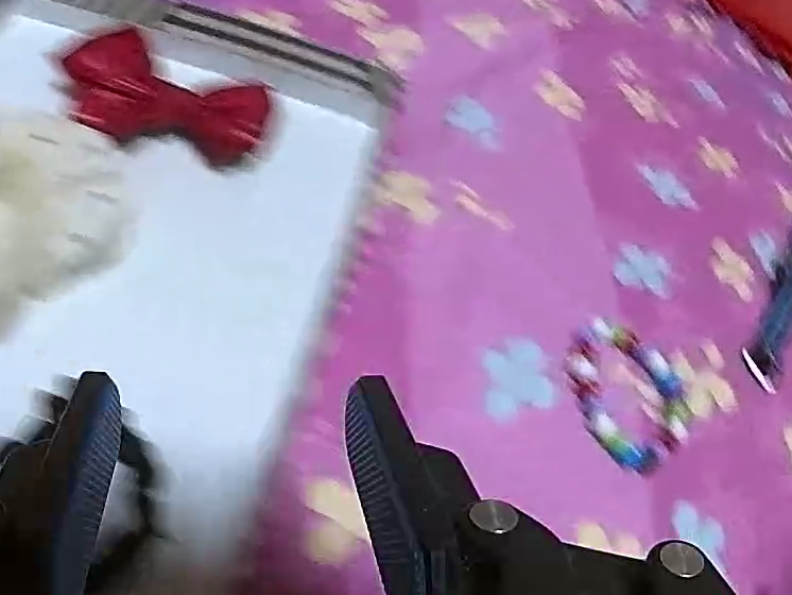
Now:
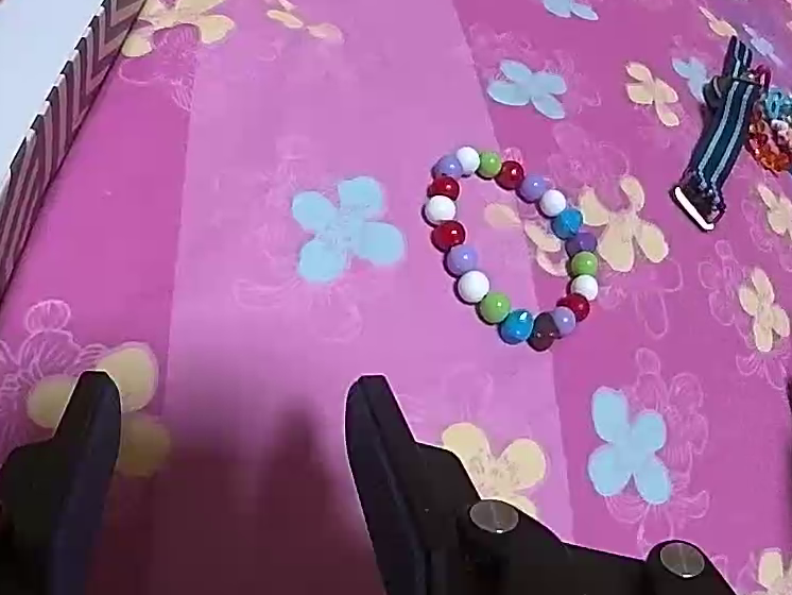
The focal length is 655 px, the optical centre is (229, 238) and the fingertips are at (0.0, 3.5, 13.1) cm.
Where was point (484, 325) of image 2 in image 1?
[607, 454]
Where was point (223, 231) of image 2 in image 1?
[436, 375]
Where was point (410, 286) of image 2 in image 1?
[559, 423]
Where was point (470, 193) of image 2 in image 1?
[601, 357]
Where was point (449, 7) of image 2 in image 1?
[586, 197]
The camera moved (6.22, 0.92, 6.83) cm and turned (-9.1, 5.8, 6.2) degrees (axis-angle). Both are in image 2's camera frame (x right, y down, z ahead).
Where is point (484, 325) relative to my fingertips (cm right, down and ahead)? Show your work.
In image 1: (607, 454)
Lens distortion: too large to triangulate
Depth ~ 18.6 cm
Right of the camera ~ 7.7 cm
Down from the camera ~ 2.6 cm
Offset = (right, down, depth) - fingertips = (7.7, 2.6, 18.6) - (0.0, 3.5, 13.1) = (7.7, -0.9, 5.5) cm
Is that point where the fingertips would close? no
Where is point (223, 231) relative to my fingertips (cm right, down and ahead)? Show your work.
In image 1: (436, 375)
Lens distortion: too large to triangulate
Depth ~ 19.1 cm
Right of the camera = (x - centre x) * depth / focal length = (223 - 229) * 19.1 / 655 = -0.2 cm
Down from the camera = (y - centre y) * depth / focal length = (231 - 238) * 19.1 / 655 = -0.2 cm
Offset = (right, down, depth) - fingertips = (-0.2, -0.2, 19.1) - (0.0, 3.5, 13.1) = (-0.2, -3.7, 6.0) cm
Is that point where the fingertips would close? no
